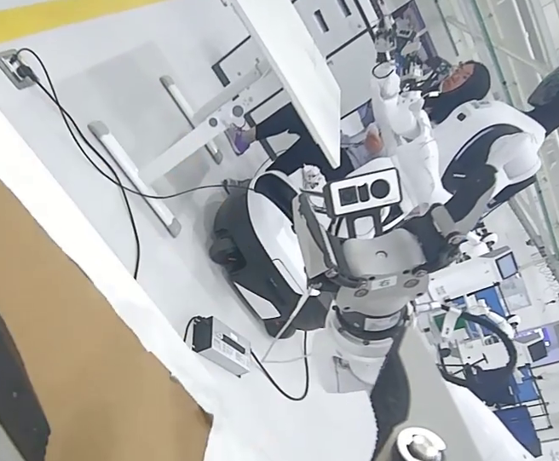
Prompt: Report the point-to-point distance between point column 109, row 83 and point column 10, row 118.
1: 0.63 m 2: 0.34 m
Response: 1

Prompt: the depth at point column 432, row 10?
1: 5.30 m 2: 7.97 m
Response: 2

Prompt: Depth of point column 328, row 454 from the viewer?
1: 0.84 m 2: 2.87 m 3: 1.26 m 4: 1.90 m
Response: 4

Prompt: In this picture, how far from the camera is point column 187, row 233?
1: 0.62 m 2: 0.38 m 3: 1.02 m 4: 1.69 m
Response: 4

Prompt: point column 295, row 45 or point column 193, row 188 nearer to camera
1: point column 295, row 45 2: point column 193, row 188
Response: 1

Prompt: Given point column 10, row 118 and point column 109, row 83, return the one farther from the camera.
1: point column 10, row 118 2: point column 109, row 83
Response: 2

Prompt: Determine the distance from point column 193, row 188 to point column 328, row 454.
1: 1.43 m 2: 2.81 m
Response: 1

